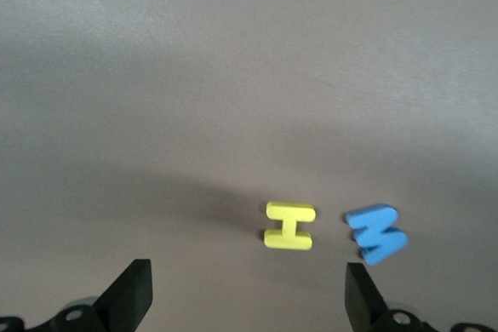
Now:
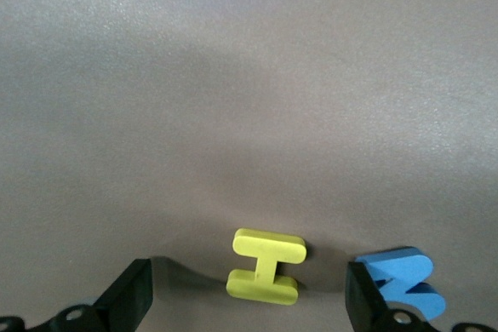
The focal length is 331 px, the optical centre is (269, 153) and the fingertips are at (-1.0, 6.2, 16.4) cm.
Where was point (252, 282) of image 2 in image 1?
[281, 236]
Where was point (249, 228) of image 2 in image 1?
[275, 201]
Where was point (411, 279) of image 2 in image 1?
[383, 224]
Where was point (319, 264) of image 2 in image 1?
[324, 220]
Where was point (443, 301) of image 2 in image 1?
[406, 237]
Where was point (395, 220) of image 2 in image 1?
[372, 187]
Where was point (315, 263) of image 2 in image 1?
[321, 219]
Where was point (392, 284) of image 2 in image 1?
[371, 229]
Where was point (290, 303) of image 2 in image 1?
[307, 248]
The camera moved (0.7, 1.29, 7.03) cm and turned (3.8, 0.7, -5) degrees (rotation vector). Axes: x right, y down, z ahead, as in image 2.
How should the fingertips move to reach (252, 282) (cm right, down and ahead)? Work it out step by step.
In image 1: (281, 236)
Lens distortion: small
Corrected for the turn = (281, 236) rotated by (-3.8, -0.7, 5) degrees = (269, 260)
Disparity in y = 260 - 282 = -22 px
Pixels from centre = 260 - 153 = 107 px
Depth = (focal length × move down - pixels from centre × move ahead) / disparity = (331 × 1.29 - 107 × 7.03) / (-22) = (426.99 - 752.21) / (-22) = -325.22 / (-22) = 14.8 cm
Right of the camera = (x - centre x) × depth / focal length = (252 - 269) × 14.8 / 331 = -0.8 cm
Down from the camera = (y - centre y) × depth / focal length = (282 - 153) × 14.8 / 331 = 5.8 cm
From the fingertips = (right, down, depth) - fingertips = (-0.8, 5.8, 14.8) - (-1.0, 6.2, 16.4) = (0.2, -0.4, -1.6) cm
Between the fingers? yes
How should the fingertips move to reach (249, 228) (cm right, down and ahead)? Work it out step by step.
In image 1: (275, 201)
Lens distortion: small
Corrected for the turn = (275, 201) rotated by (-3.8, -0.7, 5) degrees = (266, 224)
Disparity in x = 266 - 249 = 17 px
Pixels from centre = 266 - 269 = -3 px
Depth = (focal length × move right - pixels from centre × move ahead) / disparity = (331 × 0.7 - (-3) × 7.03) / 17 = (231.7 - (-21.09)) / 17 = 252.79 / 17 = 14.9 cm
Right of the camera = (x - centre x) × depth / focal length = (249 - 269) × 14.9 / 331 = -0.9 cm
Down from the camera = (y - centre y) × depth / focal length = (228 - 153) × 14.9 / 331 = 3.4 cm
From the fingertips = (right, down, depth) - fingertips = (-0.9, 3.4, 14.9) - (-1.0, 6.2, 16.4) = (0.1, -2.8, -1.5) cm
Between the fingers? no
